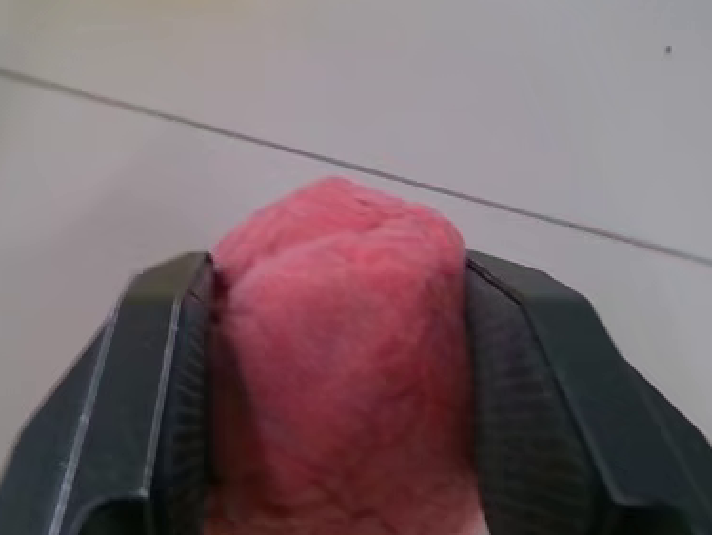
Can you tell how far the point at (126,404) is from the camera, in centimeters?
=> 6.3 centimeters
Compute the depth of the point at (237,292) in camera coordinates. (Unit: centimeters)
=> 8.5 centimeters
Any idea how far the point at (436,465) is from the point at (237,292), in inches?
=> 1.1 inches
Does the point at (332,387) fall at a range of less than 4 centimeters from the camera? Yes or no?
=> no
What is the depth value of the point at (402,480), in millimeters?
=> 82 millimeters
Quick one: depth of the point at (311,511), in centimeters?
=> 8.0 centimeters
